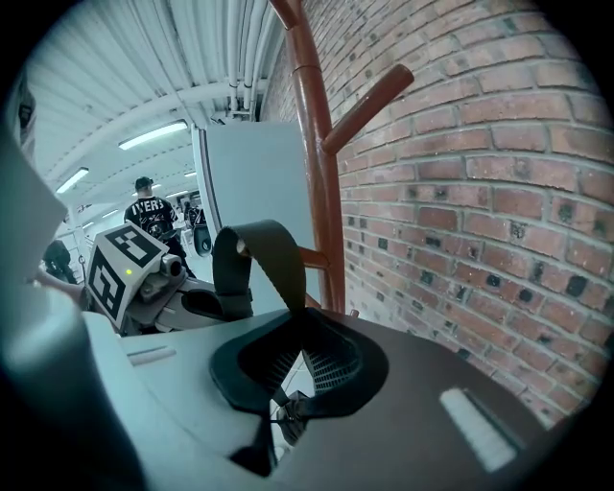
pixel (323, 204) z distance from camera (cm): 12.8
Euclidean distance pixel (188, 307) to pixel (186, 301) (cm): 0.9
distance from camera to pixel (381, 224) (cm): 47.2
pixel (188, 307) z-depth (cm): 12.3
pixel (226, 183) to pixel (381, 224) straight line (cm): 65.7
